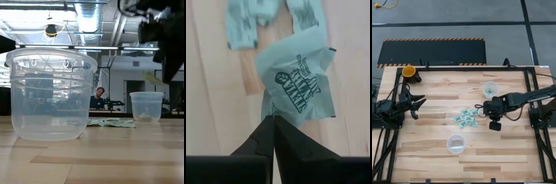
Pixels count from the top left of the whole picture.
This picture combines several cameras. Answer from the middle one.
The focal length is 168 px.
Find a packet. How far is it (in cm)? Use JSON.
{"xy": [300, 87], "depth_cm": 11.1}
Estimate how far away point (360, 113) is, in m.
0.191
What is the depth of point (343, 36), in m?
0.187
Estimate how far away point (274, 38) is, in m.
0.191
